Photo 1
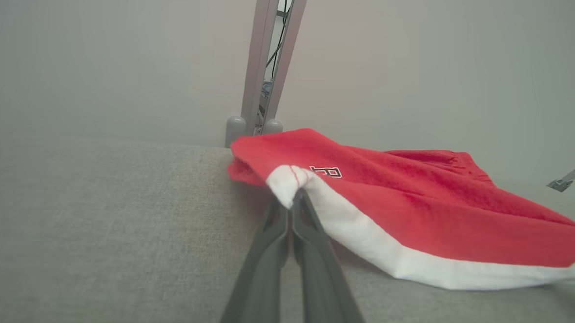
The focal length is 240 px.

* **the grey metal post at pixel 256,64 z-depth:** 418 millimeters.
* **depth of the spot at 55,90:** 399 millimeters.
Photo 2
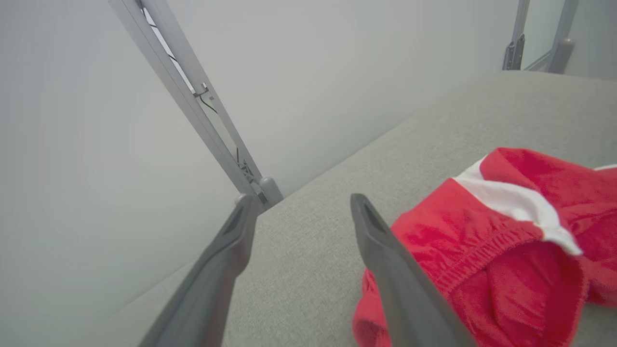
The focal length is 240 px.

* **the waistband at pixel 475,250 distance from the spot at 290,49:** 494 millimeters.
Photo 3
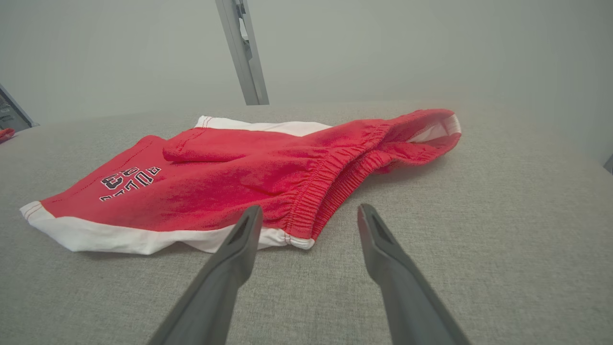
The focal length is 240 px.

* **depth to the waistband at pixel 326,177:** 171 millimeters.
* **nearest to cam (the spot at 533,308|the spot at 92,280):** The spot at 533,308.
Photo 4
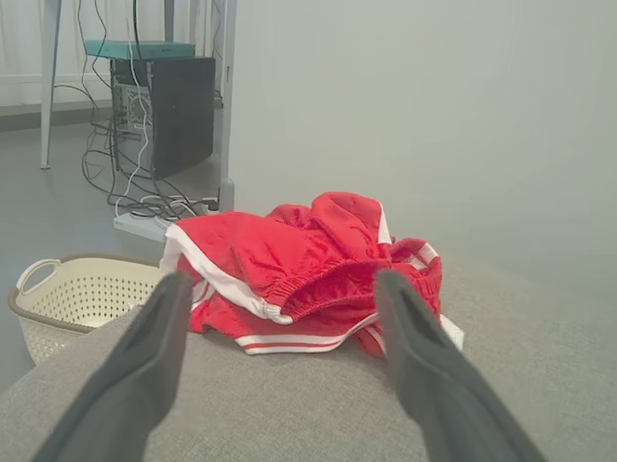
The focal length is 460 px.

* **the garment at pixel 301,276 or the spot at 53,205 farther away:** The spot at 53,205.
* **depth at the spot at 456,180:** 835 millimeters.
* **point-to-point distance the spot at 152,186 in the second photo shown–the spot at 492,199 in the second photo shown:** 556 millimeters.
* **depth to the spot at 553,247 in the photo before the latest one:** 157 millimeters.
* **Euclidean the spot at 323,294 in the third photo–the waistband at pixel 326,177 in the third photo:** 76 millimeters.
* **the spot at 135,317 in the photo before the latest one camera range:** 149 millimeters.
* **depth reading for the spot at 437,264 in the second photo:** 155 millimeters.
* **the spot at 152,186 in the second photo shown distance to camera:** 492 millimeters.
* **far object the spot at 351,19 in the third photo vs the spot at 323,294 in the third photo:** The spot at 351,19 in the third photo.
